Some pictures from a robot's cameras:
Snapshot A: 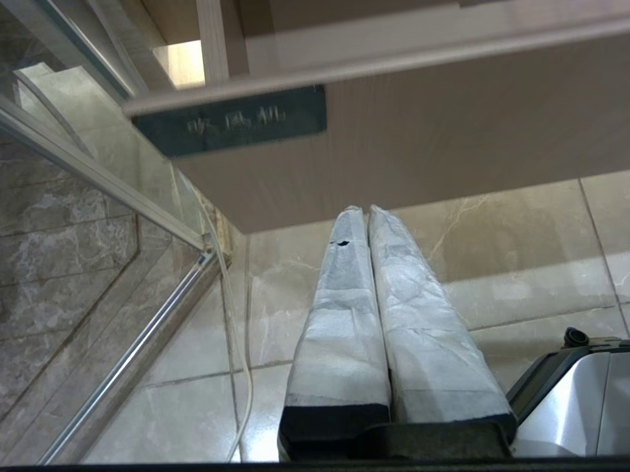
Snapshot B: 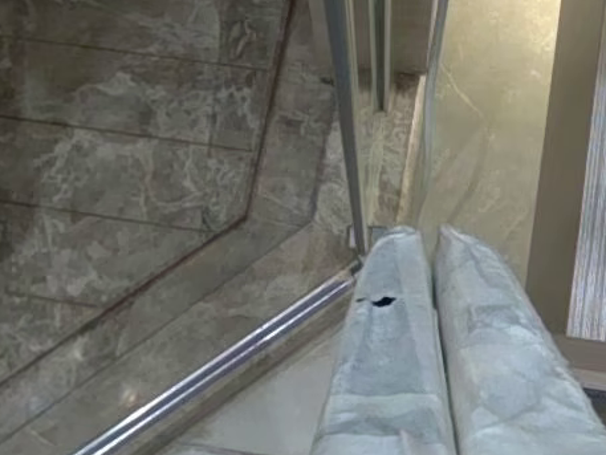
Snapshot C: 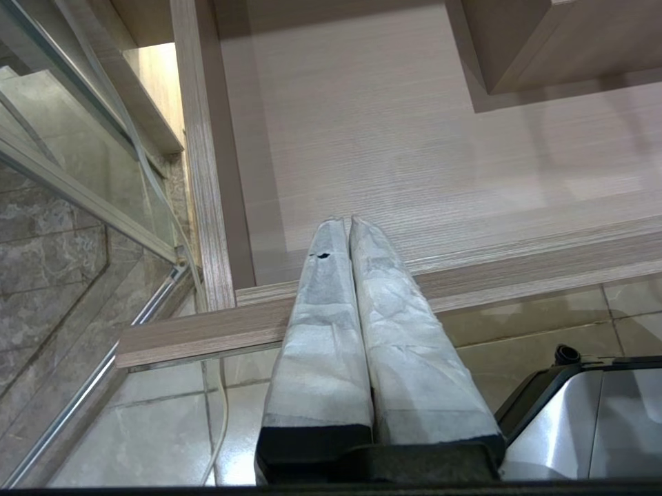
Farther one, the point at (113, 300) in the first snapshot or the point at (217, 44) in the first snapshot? the point at (113, 300) in the first snapshot
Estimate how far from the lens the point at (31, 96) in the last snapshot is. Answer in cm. around 32.4 cm
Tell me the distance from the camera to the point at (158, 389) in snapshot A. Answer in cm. around 61.4 cm
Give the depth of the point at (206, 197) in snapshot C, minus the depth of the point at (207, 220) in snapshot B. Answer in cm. -46.7 cm
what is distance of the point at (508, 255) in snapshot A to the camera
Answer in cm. around 66.5 cm
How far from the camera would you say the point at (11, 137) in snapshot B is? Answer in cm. around 78.7 cm
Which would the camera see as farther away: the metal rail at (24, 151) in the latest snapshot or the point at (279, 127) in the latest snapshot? the point at (279, 127) in the latest snapshot
